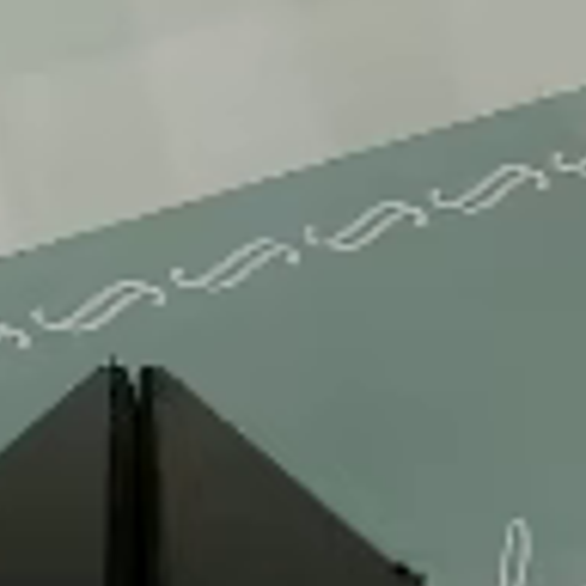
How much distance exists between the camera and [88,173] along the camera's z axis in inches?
13.35

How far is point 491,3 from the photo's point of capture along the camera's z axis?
36.6 cm

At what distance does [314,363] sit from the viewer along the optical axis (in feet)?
1.207

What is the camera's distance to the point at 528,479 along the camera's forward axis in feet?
1.294

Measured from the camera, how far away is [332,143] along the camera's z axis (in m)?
0.358

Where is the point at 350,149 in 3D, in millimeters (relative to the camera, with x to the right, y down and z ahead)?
(14, -35, 360)

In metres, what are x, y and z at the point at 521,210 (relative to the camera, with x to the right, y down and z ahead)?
(0.058, -0.021, 0.380)

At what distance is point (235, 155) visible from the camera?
0.350 m

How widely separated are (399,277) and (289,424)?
46 millimetres

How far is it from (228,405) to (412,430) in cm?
5.0

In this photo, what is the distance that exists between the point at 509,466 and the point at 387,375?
0.044 m

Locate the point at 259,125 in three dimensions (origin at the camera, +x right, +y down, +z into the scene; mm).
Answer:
(-8, -40, 351)

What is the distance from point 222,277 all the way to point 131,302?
0.023 m

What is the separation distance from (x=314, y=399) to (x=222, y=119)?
2.94 inches

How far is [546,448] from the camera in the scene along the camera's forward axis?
15.54 inches

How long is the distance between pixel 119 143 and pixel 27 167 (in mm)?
22

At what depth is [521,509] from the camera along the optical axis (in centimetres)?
39.5

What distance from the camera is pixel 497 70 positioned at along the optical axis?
0.370 metres
